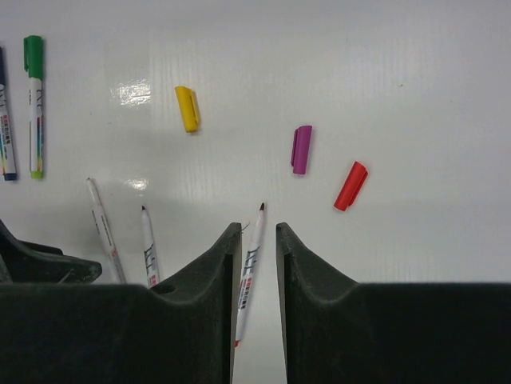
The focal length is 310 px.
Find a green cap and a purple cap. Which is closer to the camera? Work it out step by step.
Green cap: pixel (33, 43), depth ~ 30.6 cm
Purple cap: pixel (304, 132), depth ~ 26.5 cm
Comparison: 26.5 < 30.6
Closer to the camera: purple cap
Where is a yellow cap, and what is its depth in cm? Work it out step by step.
Position in the image: (185, 95)
Edges: (183, 86), (194, 130)
Size in the image = sqrt((194 - 183)**2 + (130 - 86)**2) = 45 px
Real size ~ 4.1 cm
Distance = focal length * real size / size in the image = 310 * 4.1 / 45 = 28.2 cm
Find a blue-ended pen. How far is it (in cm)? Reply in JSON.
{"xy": [9, 172], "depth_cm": 32.2}
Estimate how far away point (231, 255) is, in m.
0.103
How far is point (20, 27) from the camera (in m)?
0.319
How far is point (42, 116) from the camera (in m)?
0.319
